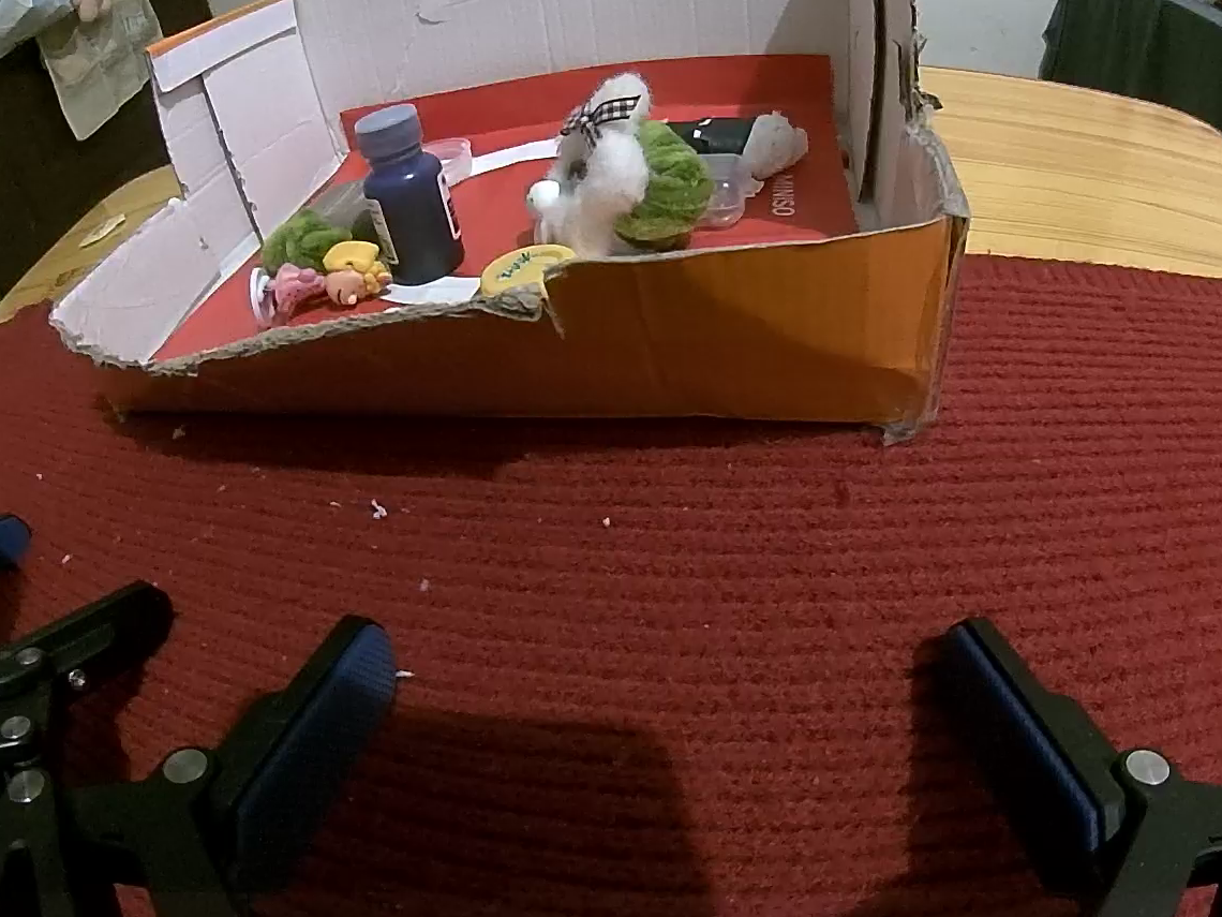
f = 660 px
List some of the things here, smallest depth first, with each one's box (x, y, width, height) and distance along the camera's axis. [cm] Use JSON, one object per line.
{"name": "green plush toy", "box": [615, 119, 98, 132], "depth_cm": 18.0}
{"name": "dark blue bottle", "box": [355, 104, 109, 181], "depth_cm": 18.7}
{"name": "yellow toy figurine", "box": [322, 240, 69, 67], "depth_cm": 19.3}
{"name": "green plush toy", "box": [260, 208, 92, 68], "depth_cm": 19.8}
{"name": "clear plastic cup", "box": [699, 153, 63, 77], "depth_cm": 20.3}
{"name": "clear plastic cup", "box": [423, 138, 50, 49], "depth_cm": 27.7}

